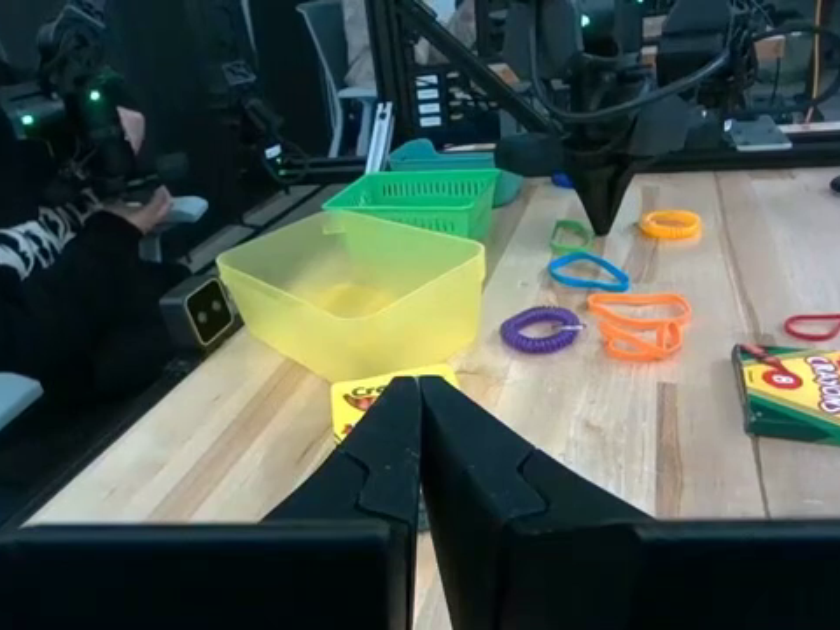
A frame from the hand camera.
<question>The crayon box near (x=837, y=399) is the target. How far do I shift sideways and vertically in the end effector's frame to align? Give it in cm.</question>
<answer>Right 22.6 cm; down 8.6 cm.</answer>
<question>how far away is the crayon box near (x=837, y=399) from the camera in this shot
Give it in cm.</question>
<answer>28.7 cm.</answer>
